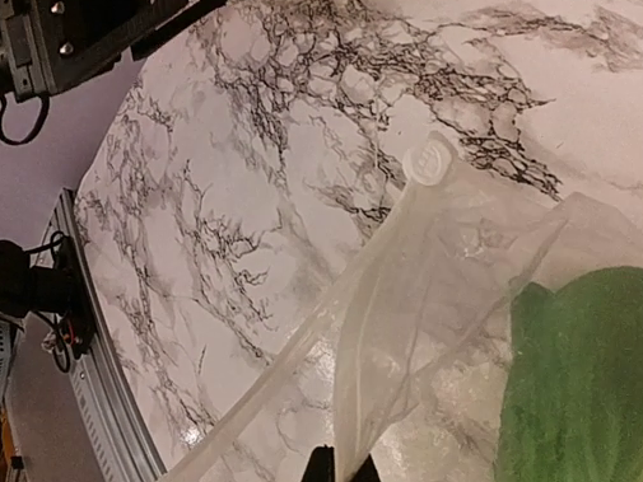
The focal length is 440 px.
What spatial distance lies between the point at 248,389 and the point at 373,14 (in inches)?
11.36

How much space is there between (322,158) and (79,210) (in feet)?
1.534

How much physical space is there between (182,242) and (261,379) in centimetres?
16.8

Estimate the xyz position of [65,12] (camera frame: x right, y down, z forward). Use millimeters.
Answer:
(-128, -114, 173)

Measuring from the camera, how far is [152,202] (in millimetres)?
451

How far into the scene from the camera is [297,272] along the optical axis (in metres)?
0.303

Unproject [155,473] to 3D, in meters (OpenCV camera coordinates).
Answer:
(-0.163, 0.229, 0.370)

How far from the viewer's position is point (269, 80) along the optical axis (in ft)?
1.194

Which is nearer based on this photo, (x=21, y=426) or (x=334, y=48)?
(x=334, y=48)

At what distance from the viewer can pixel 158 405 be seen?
1.249ft

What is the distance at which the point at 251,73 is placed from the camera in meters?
0.384

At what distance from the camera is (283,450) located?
249mm

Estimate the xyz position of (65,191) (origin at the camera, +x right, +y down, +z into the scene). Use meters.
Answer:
(-0.442, -0.086, 0.667)

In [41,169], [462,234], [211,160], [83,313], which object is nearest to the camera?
[462,234]

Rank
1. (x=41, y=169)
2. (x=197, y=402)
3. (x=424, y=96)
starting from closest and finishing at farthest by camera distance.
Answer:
(x=424, y=96), (x=197, y=402), (x=41, y=169)

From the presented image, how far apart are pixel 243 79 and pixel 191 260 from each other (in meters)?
0.174

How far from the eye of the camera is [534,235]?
209 mm

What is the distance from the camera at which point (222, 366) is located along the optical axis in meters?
0.333

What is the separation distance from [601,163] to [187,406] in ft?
1.175

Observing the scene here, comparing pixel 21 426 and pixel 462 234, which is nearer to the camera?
pixel 462 234

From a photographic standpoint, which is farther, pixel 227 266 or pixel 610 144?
pixel 227 266

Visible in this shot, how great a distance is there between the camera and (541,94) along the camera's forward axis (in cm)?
21.7

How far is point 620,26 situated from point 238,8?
37.7cm
